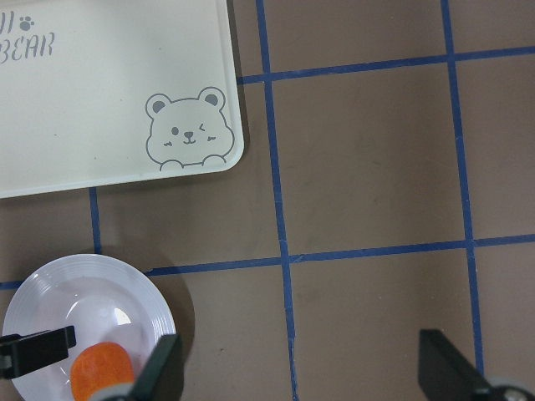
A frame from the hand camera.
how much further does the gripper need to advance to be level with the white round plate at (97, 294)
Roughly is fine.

13 inches

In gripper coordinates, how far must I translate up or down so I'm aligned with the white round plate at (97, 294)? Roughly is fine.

down by 4 inches

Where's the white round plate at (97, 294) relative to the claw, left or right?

left

